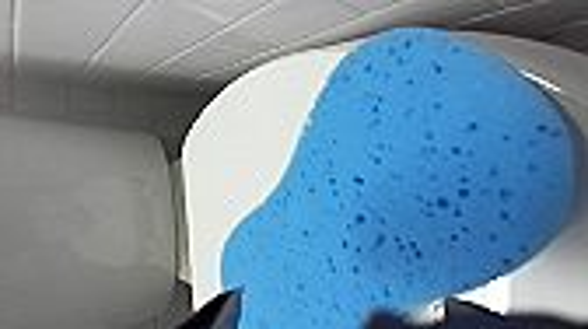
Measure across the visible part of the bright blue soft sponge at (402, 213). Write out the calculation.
Actual span: about 10.7 cm
Opposite edges: (299, 148), (497, 273)
Apparent span = sqrt((497 - 299)^2 + (273 - 148)^2) = 234 px
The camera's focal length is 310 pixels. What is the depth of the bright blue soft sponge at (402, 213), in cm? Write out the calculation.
Depth = focal length * actual span / apparent span = 310 * 10.7 / 234 = 14.2 cm
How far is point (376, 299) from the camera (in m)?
0.15
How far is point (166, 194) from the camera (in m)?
0.52
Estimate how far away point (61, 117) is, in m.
0.57
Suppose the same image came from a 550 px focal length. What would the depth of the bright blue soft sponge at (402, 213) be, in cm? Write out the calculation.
Depth = focal length * actual span / apparent span = 550 * 10.7 / 234 = 25.1 cm
